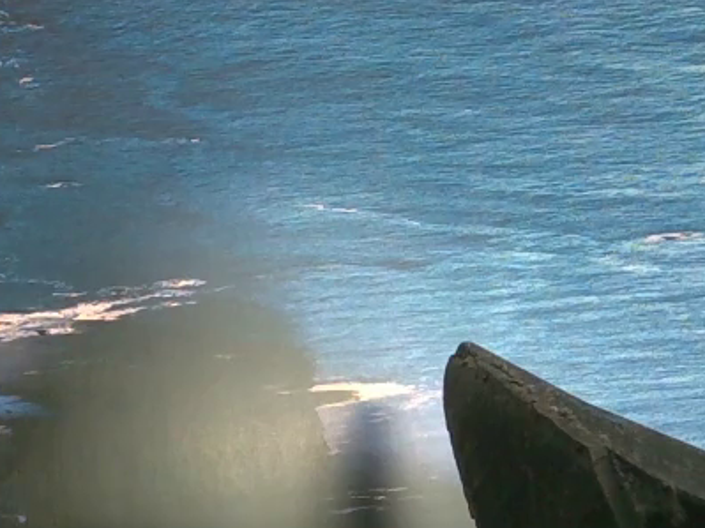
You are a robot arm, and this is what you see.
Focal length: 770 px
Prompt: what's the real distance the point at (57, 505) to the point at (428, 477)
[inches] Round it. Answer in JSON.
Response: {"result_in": 3}

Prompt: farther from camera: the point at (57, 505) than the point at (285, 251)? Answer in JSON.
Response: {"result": false}

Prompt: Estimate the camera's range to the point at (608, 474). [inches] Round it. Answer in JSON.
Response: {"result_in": 4}

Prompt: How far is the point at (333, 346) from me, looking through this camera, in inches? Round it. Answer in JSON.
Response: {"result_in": 7}

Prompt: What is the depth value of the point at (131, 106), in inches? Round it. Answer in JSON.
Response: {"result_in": 7}

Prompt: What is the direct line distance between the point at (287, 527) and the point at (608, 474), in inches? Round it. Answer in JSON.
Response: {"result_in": 3}

